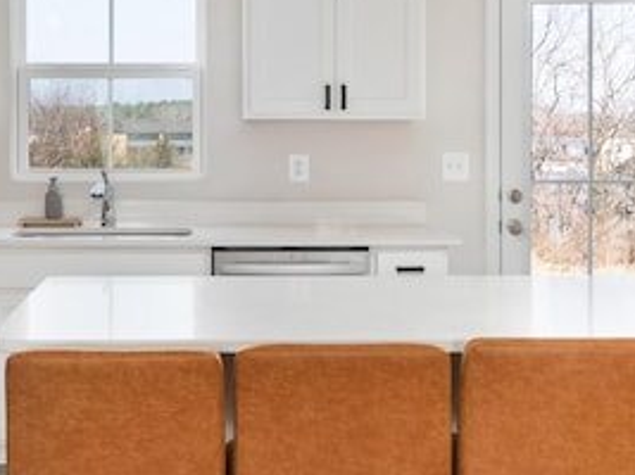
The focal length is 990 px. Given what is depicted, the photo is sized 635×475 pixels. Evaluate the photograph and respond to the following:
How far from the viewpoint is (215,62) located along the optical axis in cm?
454

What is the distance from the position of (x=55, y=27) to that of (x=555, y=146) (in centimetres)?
239

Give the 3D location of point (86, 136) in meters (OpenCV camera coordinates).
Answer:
(-1.08, -0.47, 4.51)

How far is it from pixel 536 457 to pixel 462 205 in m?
2.80

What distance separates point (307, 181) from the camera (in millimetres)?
4654

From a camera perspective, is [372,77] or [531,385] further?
[372,77]

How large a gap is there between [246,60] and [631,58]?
182 cm

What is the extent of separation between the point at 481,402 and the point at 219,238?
2.16 meters

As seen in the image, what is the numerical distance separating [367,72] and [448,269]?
3.04ft

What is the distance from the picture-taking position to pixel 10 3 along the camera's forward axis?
14.2 ft

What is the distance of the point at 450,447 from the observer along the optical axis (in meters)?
2.02

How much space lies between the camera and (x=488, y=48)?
15.3ft

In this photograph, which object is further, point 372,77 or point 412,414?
point 372,77

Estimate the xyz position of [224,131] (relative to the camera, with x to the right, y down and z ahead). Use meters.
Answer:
(-0.44, -0.50, 4.58)

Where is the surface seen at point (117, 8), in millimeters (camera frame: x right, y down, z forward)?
(-930, -1072, 4464)

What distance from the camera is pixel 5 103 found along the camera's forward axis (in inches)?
174

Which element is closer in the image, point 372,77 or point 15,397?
point 15,397

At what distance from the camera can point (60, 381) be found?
6.08ft

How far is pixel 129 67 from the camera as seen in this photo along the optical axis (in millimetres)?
4504

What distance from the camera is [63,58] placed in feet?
14.6

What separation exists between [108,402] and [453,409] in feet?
2.46
